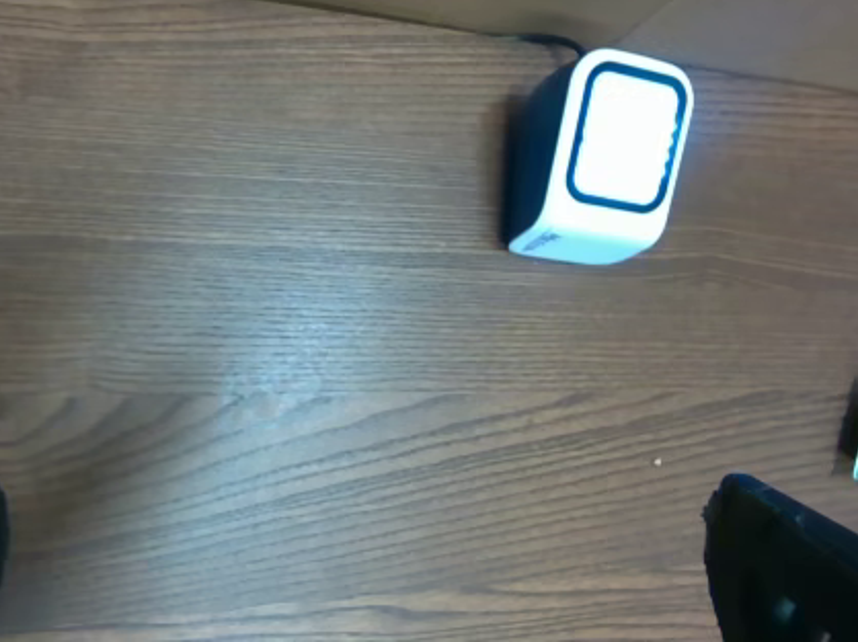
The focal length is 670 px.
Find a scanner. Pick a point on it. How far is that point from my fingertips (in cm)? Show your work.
Where the fingertips would meet: pixel (342, 510), depth ≈ 9.5 cm
Scanner: pixel (602, 158), depth ≈ 40.4 cm
Ahead = object depth - fingertip depth = 40.4 - 9.5 = 30.9 cm
Right of the fingertips ≈ 15.5 cm
Down from the fingertips ≈ -10.4 cm
Total distance = √(ahead² + right² + down²) = √(30.9² + 15.5² + (-10.4)²) = 36.1 cm
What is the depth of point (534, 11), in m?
0.46
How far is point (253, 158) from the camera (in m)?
0.42
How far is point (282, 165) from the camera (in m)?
0.42
